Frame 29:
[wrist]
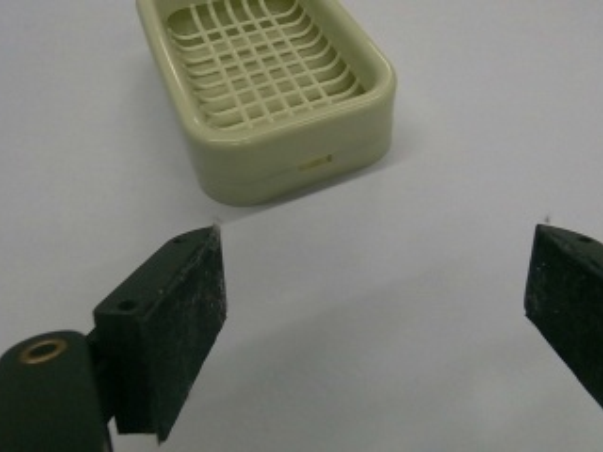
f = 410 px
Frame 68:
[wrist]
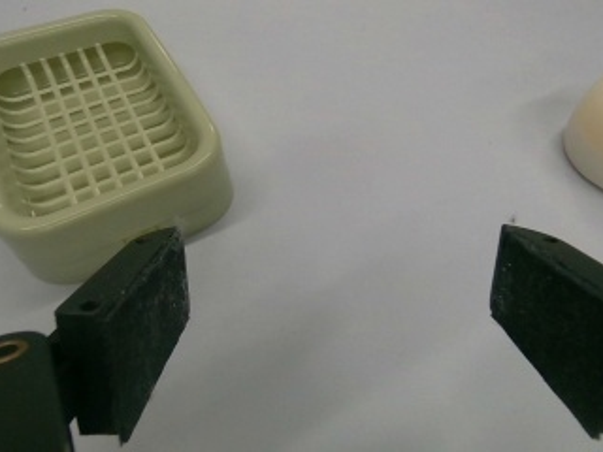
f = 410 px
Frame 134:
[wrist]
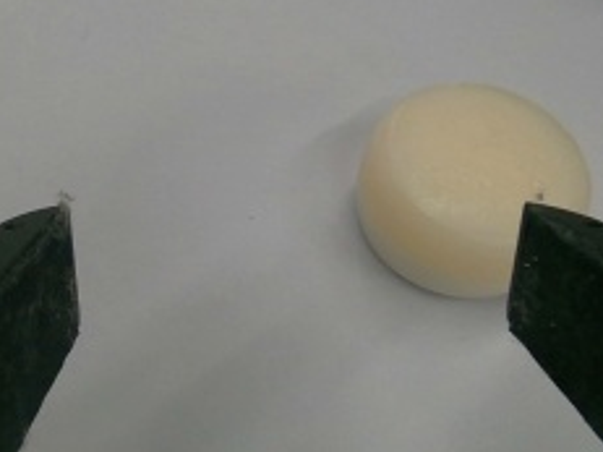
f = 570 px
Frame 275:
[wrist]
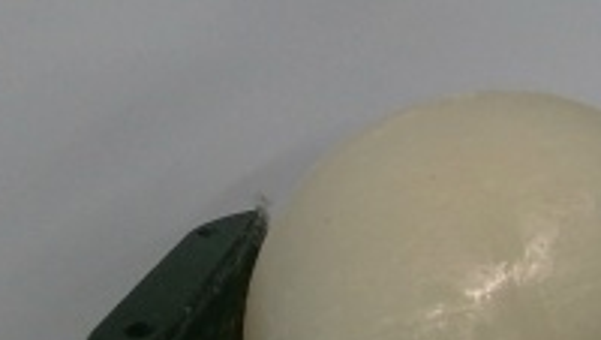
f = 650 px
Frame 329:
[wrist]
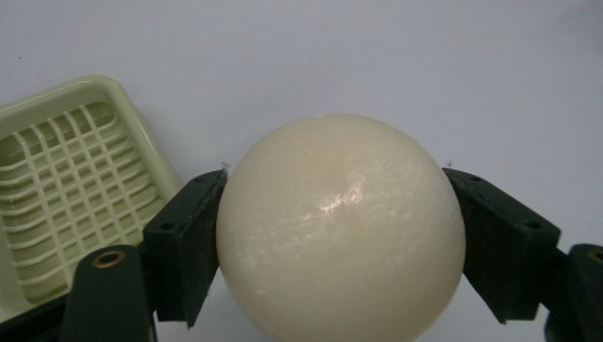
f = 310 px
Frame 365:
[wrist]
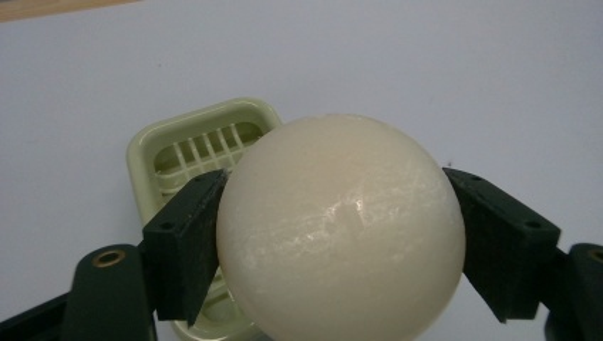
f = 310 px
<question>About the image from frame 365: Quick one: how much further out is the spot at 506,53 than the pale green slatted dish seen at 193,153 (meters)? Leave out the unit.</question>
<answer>0.097</answer>
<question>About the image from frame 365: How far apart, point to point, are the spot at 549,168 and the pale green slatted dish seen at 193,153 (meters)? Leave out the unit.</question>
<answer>0.243</answer>
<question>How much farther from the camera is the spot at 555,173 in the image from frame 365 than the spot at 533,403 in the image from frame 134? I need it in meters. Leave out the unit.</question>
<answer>0.044</answer>
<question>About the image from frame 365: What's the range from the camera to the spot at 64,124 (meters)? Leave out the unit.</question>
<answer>0.206</answer>
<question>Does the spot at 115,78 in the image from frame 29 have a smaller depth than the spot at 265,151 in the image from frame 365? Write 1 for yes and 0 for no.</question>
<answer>0</answer>
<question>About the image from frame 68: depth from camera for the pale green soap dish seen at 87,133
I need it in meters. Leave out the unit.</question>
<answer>0.182</answer>
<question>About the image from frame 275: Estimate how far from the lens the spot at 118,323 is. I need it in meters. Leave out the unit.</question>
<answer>0.072</answer>
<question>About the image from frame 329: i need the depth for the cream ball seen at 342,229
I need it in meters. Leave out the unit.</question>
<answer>0.069</answer>
